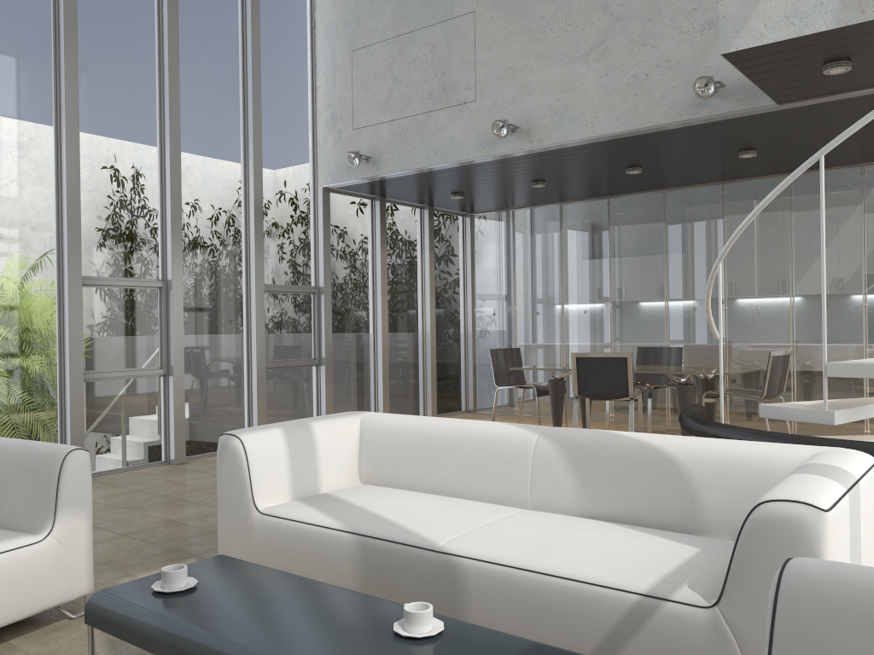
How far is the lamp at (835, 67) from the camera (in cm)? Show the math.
Endpoints: (822, 69), (852, 65)
Real size ≈ 18.0 cm
Size in pixels = sqrt((852 - 822)^2 + (69 - 65)^2) = 30 px
Focal length ≈ 760 px
Depth = focal length * real size / size in pixels = 760 * 18.0 / 30 = 456.0 cm
